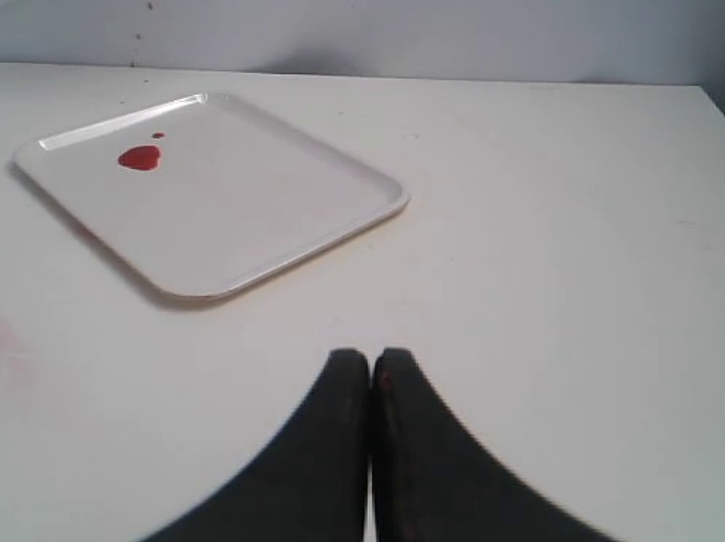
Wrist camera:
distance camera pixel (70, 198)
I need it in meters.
0.530 m from the camera.

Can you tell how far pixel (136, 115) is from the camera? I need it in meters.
Depth: 0.649 m.

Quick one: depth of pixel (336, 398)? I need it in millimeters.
Its depth is about 98 mm.

